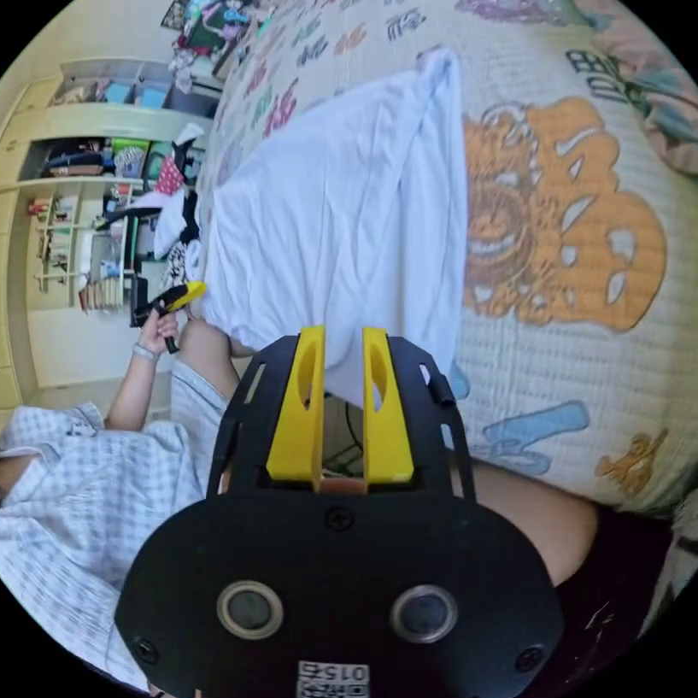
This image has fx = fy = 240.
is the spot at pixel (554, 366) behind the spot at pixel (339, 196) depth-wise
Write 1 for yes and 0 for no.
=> 0
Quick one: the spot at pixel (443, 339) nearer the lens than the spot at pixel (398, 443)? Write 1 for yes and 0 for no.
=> 0
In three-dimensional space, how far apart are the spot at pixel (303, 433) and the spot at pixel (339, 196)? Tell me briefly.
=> approx 24.3 cm
